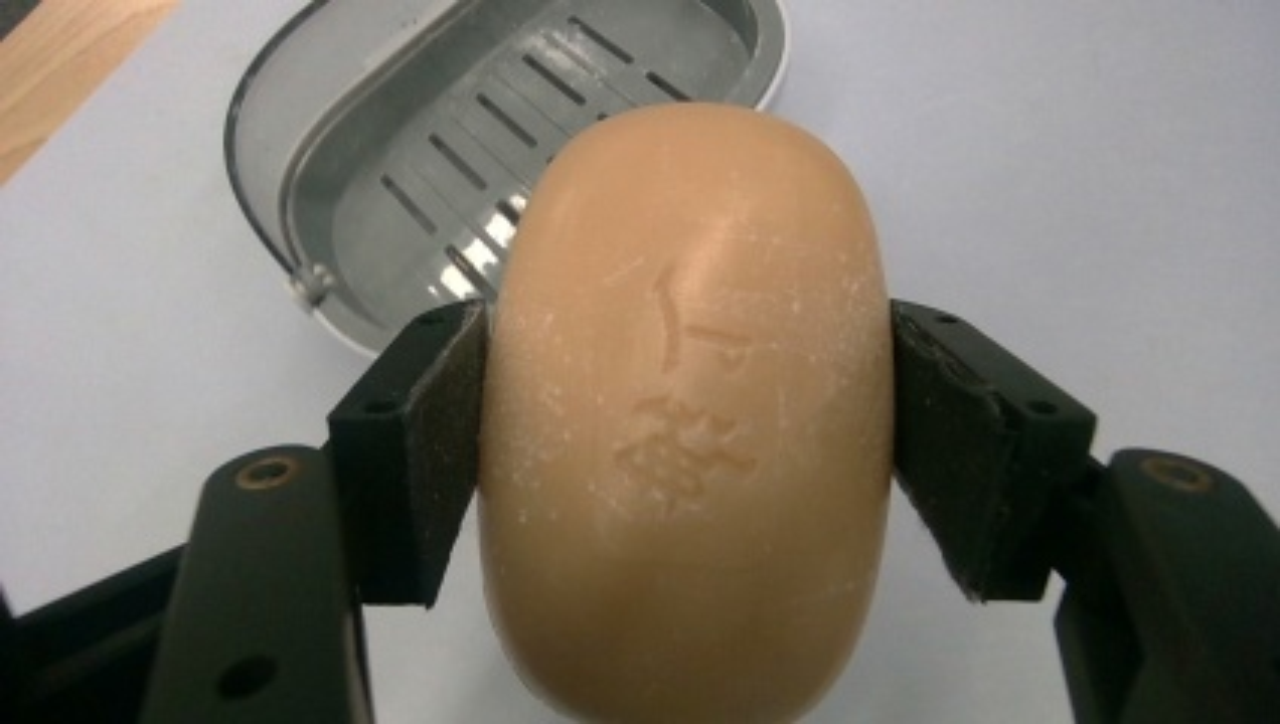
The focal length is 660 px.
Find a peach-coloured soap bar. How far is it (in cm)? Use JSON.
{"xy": [686, 441], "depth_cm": 7.9}
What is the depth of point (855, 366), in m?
0.09
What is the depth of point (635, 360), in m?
0.08
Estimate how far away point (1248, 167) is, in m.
0.19
